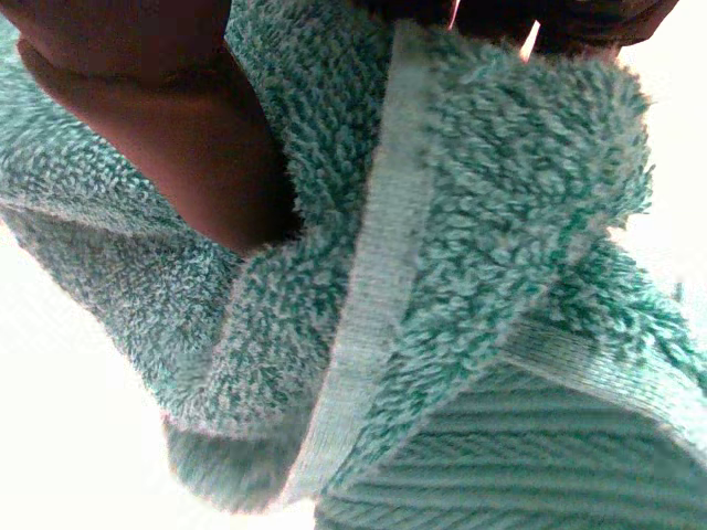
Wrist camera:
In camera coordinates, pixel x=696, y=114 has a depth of 47.8 centimeters.
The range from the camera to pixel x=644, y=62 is 50.4 centimeters.
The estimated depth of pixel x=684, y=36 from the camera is 48.5 centimeters.
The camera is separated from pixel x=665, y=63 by 49.3 centimeters.
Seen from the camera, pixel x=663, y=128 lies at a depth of 49.3 centimeters.
